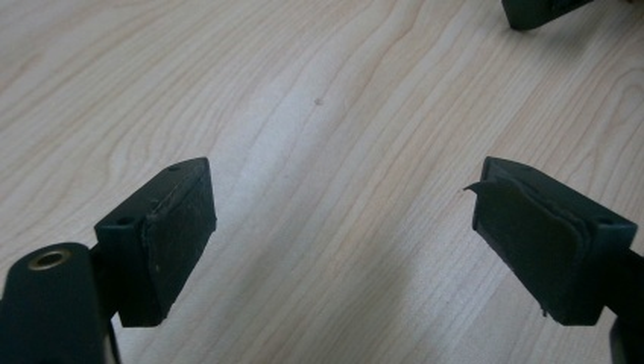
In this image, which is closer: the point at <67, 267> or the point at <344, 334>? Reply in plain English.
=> It's the point at <67, 267>.
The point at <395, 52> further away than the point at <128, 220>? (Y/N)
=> Y
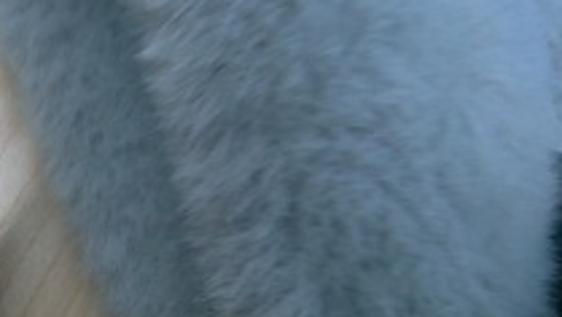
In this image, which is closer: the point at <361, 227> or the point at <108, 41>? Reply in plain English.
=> It's the point at <361, 227>.
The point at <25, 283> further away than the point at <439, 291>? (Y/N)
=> Y
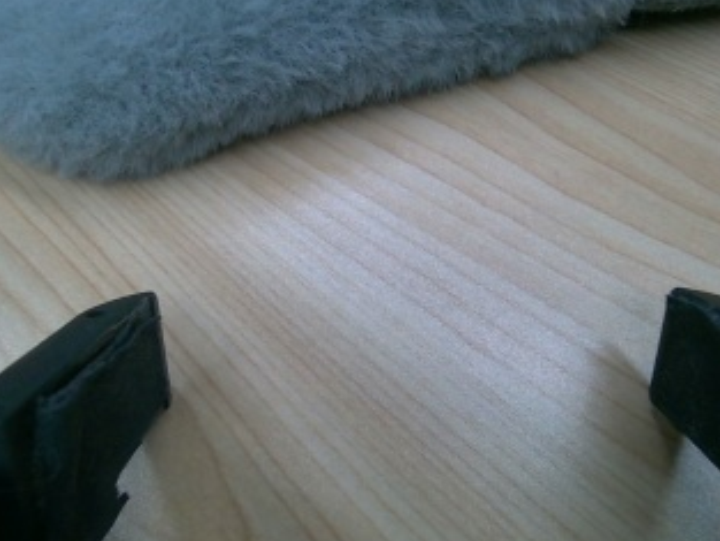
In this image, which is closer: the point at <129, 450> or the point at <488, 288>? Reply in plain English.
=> It's the point at <129, 450>.
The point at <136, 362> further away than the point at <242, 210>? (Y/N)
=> N
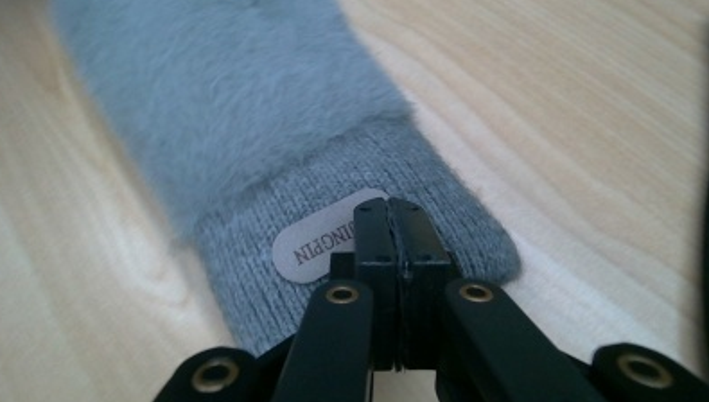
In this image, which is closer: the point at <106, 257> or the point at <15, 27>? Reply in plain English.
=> It's the point at <106, 257>.
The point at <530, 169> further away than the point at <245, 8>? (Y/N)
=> N
